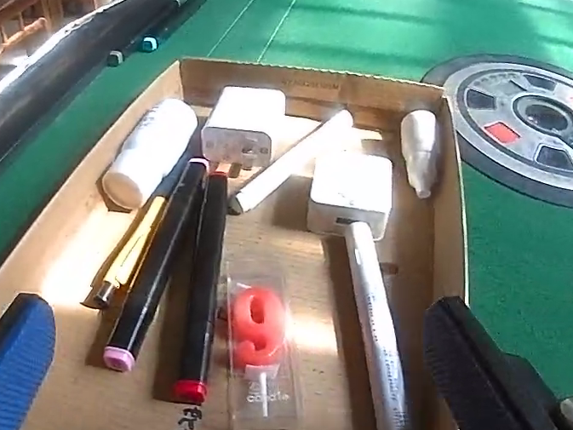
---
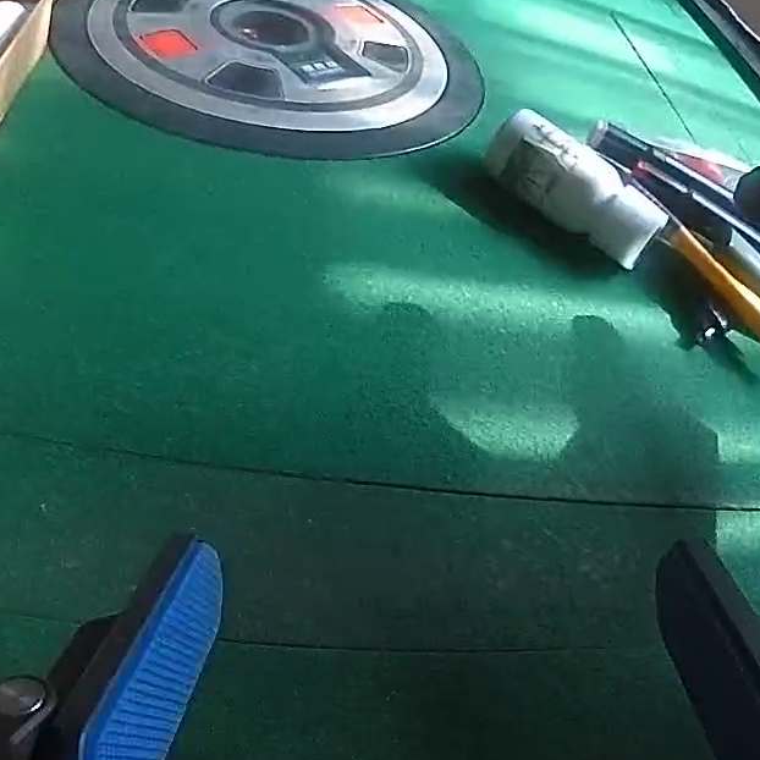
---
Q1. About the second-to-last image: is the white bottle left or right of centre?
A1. left

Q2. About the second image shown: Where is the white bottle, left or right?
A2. right

